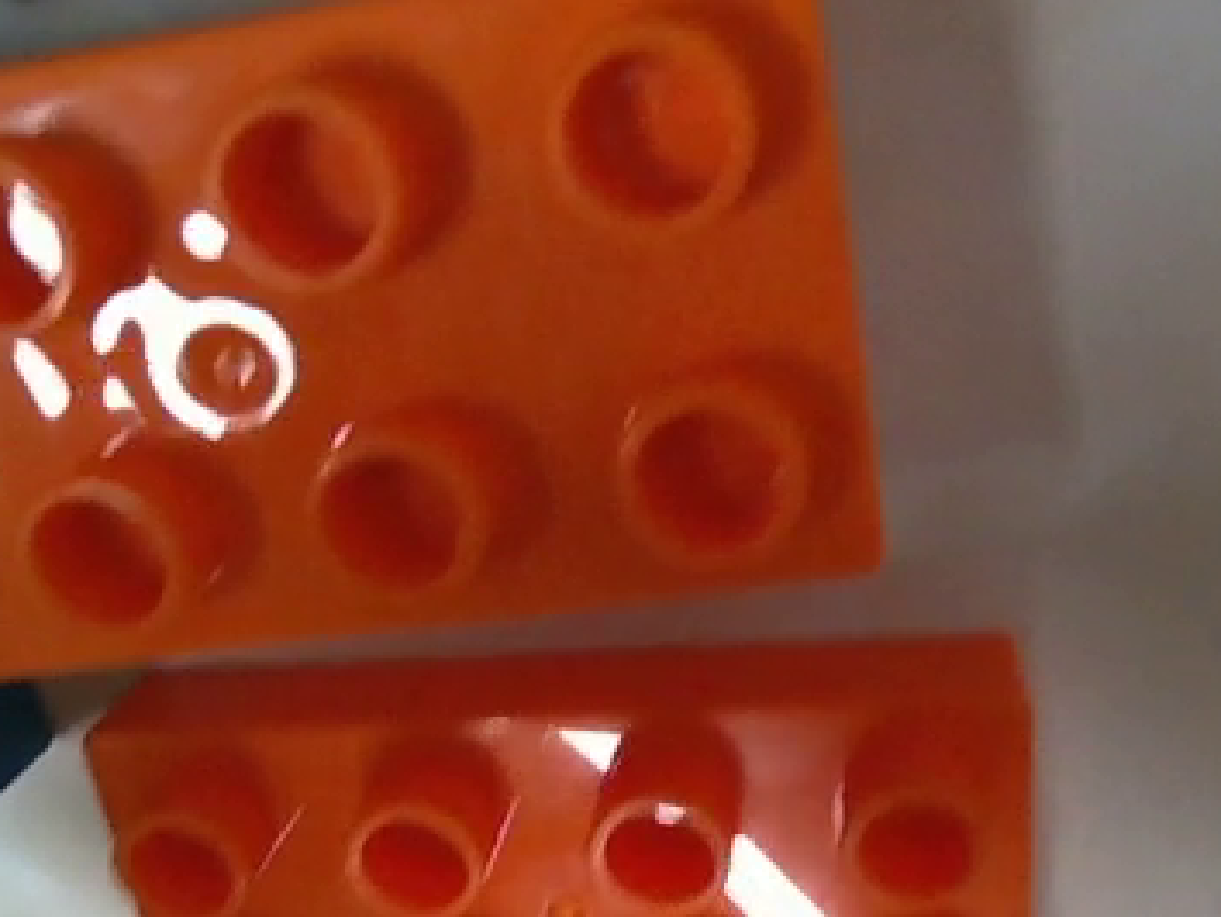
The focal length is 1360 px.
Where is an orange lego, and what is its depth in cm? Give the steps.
Pixel: (425, 305)
Edge pixels: (198, 33), (277, 638)
Apparent span = sqrt((277 - 198)^2 + (638 - 33)^2) = 610 px
True span ≈ 3.1 cm
Depth = focal length * true span / apparent span = 1360 * 3.1 / 610 = 6.9 cm
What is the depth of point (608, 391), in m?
0.068
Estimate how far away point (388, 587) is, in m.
0.070
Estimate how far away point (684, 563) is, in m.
0.068
